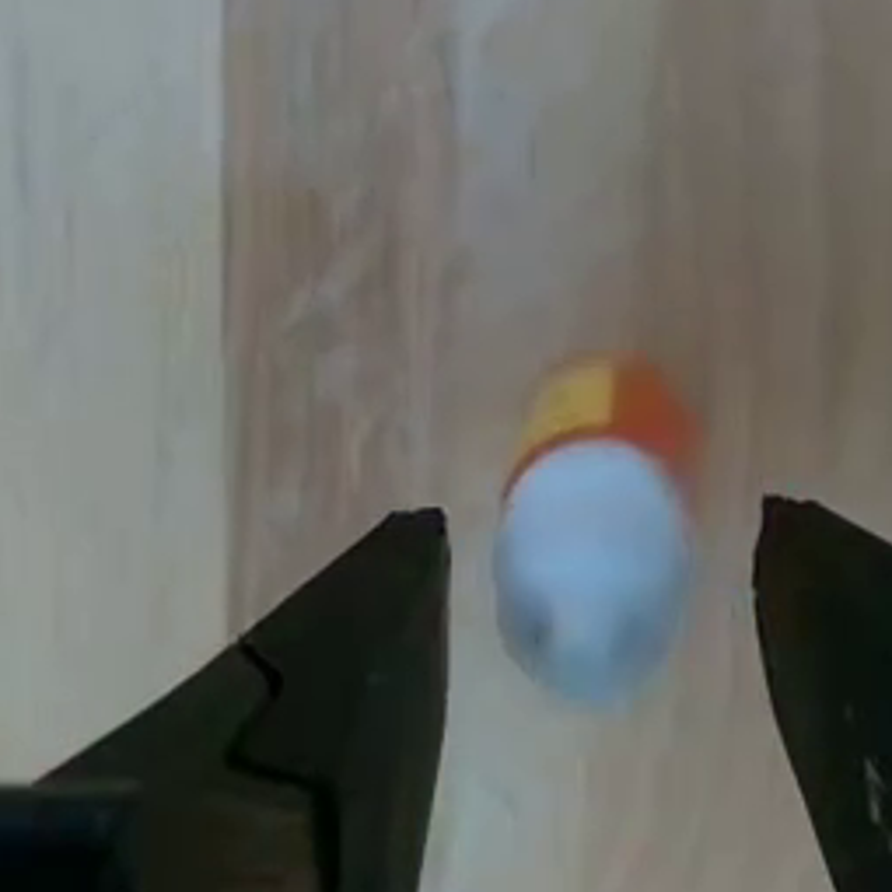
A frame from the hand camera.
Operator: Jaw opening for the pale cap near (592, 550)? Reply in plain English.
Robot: The estimated width of the pale cap near (592, 550) is 17 mm.
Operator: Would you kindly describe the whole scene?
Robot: Dark gripper jaws reach in from the lower left and lower right of a slightly blurry view. Between them is a small object with a pale, bluish-white top and a yellow and orange-red lower part. It is on a light surface that looks like wood grain.
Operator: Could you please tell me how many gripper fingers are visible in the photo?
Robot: Two gripper fingers are visible.
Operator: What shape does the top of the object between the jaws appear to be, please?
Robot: It appears rounded, roughly like an oval.
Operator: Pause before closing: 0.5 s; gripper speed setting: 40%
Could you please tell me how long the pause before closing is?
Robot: 0.5 s
